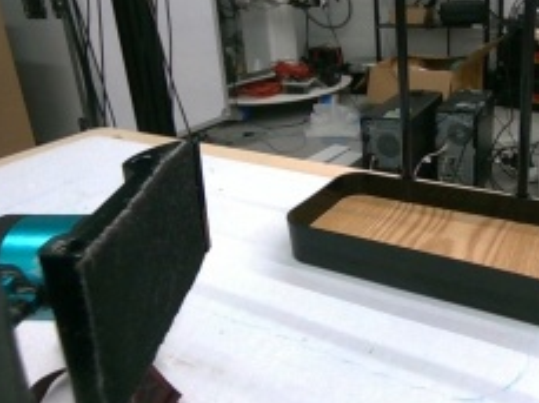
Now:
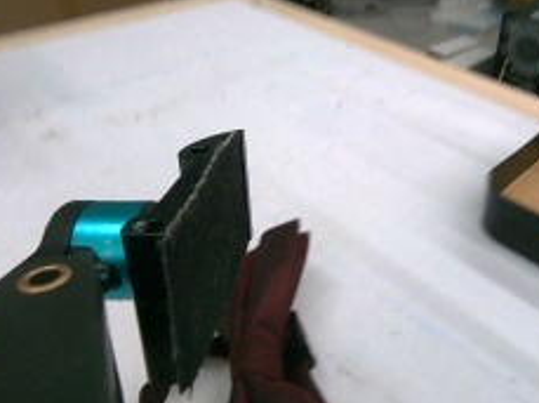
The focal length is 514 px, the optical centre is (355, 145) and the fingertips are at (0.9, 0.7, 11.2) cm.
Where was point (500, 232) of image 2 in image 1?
[307, 256]
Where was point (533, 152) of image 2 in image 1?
[327, 197]
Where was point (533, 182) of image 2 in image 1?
[336, 219]
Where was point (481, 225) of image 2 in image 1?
[292, 254]
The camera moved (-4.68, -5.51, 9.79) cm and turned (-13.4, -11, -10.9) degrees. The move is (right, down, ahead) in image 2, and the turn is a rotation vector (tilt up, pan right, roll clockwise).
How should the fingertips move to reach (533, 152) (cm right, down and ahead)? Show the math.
Match in image 1: (327, 197)
Lens distortion: small
With the camera's turn undone = (327, 197) rotated by (13.4, 11, 10.9) degrees = (428, 80)
Shift in x = 428 - 533 = -105 px
Pixels from centre = 428 - 355 = 73 px
Depth = (focal length · move right - pixels from centre · move ahead) / shift = (514 · (-4.68) - 73 · 9.79) / (-105) = (-2405.52 - 714.67) / (-105) = -3120.19 / (-105) = 29.7 cm
Right of the camera = (x - centre x) · depth / focal length = (533 - 355) · 29.7 / 514 = 10.3 cm
Down from the camera = (y - centre y) · depth / focal length = (152 - 145) · 29.7 / 514 = 0.4 cm
Offset = (right, down, depth) - fingertips = (10.3, 0.4, 29.7) - (0.9, 0.7, 11.2) = (9.4, -0.3, 18.5) cm
Between the fingers? no
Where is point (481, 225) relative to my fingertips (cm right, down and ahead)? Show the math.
Match in image 1: (292, 254)
Lens distortion: small
With the camera's turn undone = (292, 254) rotated by (13.4, 11, 10.9) degrees = (384, 128)
Shift in x = 384 - 481 = -97 px
Pixels from centre = 384 - 355 = 29 px
Depth = (focal length · move right - pixels from centre · move ahead) / shift = (514 · (-4.68) - 29 · 9.79) / (-97) = (-2405.52 - 283.91) / (-97) = -2689.43 / (-97) = 27.7 cm
Right of the camera = (x - centre x) · depth / focal length = (481 - 355) · 27.7 / 514 = 6.8 cm
Down from the camera = (y - centre y) · depth / focal length = (225 - 145) · 27.7 / 514 = 4.3 cm
Offset = (right, down, depth) - fingertips = (6.8, 4.3, 27.7) - (0.9, 0.7, 11.2) = (5.9, 3.6, 16.5) cm
Between the fingers? no
